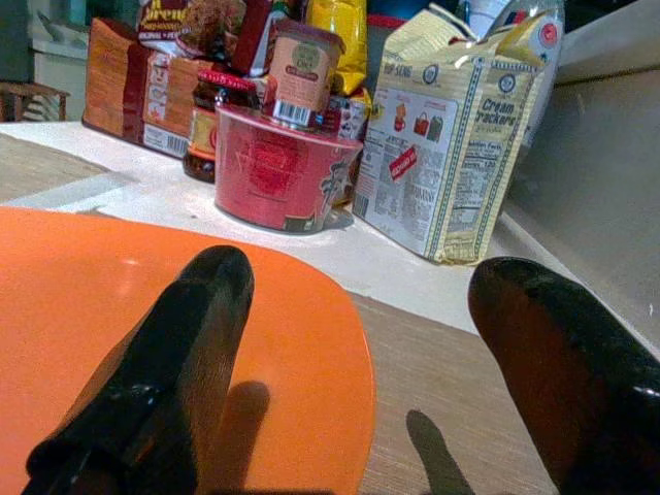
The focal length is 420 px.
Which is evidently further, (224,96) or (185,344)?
(224,96)

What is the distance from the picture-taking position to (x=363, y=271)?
32.0cm

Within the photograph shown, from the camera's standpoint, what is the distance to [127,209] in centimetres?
30.9

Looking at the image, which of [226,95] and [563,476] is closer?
[563,476]

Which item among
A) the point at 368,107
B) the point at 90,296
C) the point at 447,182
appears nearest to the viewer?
the point at 90,296

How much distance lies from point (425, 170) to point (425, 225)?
1.91 inches

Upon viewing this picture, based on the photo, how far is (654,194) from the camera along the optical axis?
0.272m

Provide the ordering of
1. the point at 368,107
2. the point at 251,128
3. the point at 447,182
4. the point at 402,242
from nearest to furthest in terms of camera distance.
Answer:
the point at 251,128 → the point at 447,182 → the point at 402,242 → the point at 368,107

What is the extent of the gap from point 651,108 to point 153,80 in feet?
1.526

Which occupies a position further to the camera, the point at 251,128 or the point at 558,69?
the point at 558,69

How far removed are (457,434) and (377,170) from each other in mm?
298

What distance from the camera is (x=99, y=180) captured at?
0.342 meters

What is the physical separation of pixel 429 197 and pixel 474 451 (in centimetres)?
23.8

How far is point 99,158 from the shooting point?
0.405 meters

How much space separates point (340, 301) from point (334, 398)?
0.239 ft

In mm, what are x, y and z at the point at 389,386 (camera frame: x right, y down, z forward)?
(27, 65, 186)

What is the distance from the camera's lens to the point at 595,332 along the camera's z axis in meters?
0.065

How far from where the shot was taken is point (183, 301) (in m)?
0.071

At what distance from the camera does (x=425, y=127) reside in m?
0.358

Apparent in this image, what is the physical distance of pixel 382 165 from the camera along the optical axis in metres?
0.418

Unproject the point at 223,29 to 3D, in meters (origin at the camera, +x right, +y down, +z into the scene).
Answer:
(-0.113, -0.229, 0.441)

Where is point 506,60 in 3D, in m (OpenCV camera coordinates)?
(0.138, -0.142, 0.319)

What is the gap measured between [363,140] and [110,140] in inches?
11.51
